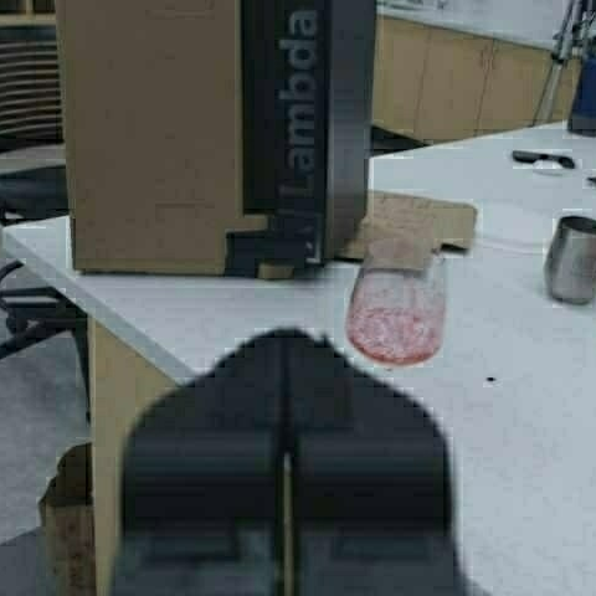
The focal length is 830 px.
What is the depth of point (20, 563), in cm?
173.4
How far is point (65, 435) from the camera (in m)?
2.153
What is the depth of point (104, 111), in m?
0.957
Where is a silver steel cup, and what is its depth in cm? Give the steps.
Location: (582, 247)
Edges: (569, 302), (588, 219)
Size in pixels = sqrt((588 - 569)^2 + (302 - 219)^2) = 85 px
True size ≈ 11.7 cm
Depth = focal length * true size / size in pixels = 830 * 11.7 / 85 = 114.2 cm
